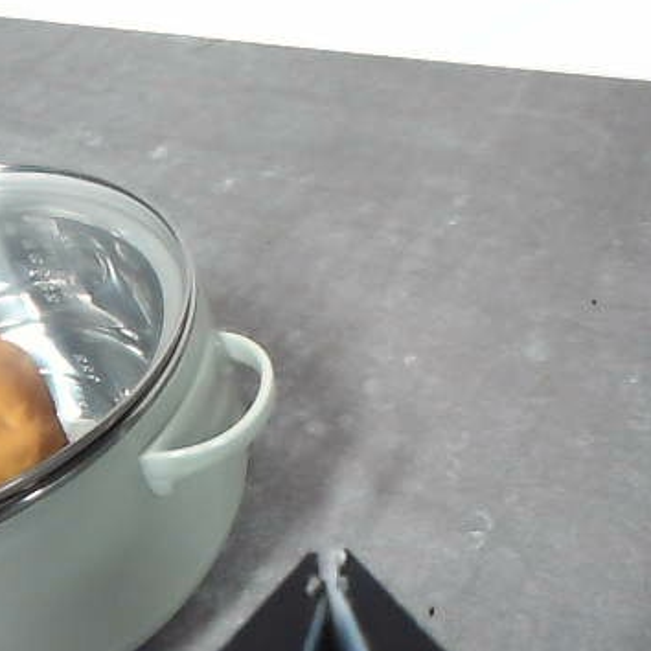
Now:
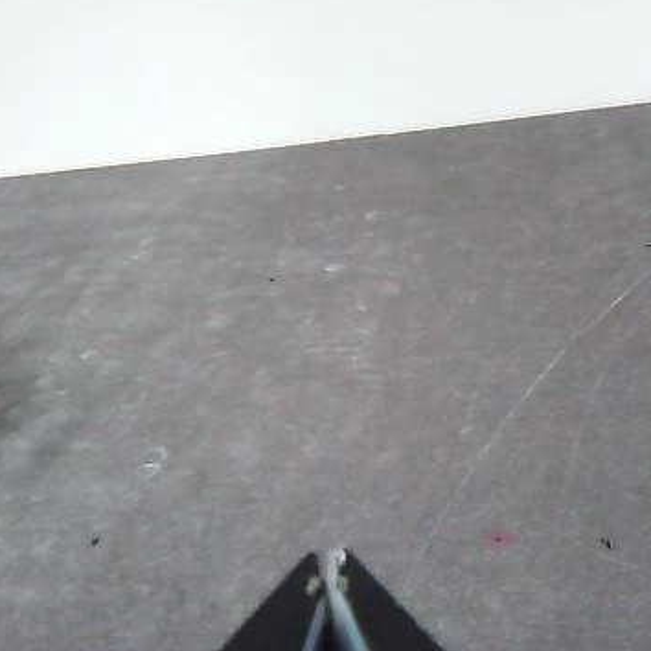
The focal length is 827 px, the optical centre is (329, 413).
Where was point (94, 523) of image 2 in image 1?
[429, 589]
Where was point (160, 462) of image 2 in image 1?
[486, 532]
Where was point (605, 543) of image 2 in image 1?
out of view
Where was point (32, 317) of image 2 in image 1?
[352, 287]
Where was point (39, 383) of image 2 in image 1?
[367, 387]
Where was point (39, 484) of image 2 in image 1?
[377, 523]
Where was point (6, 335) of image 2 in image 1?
[330, 307]
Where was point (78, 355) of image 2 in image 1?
[401, 358]
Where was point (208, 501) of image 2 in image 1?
[534, 598]
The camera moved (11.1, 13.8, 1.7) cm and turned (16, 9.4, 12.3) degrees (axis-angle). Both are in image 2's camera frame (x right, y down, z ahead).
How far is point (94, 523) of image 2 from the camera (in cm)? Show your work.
Match in image 1: (429, 589)
Lens distortion: small
Without the rotation = (429, 589) rotated by (-16, -9.4, -12.3) degrees = (361, 834)
Disparity in y = 834 - 523 = 311 px
Pixels from centre = 834 - 413 = 421 px
Depth = (focal length × move down - pixels from centre × move ahead) / disparity = (827 × 13.8 - 421 × 1.7) / 311 = (11412.6 - 715.7) / 311 = 10696.9 / 311 = 34.4 cm
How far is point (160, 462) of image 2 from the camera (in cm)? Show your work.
Match in image 1: (486, 532)
Lens distortion: small
Without the rotation = (486, 532) rotated by (-16, -9.4, -12.3) degrees = (404, 753)
Disparity in y = 753 - 462 = 291 px
Pixels from centre = 753 - 413 = 340 px
Depth = (focal length × move down - pixels from centre × move ahead) / disparity = (827 × 13.8 - 340 × 1.7) / 291 = (11412.6 - 578) / 291 = 10834.6 / 291 = 37.2 cm
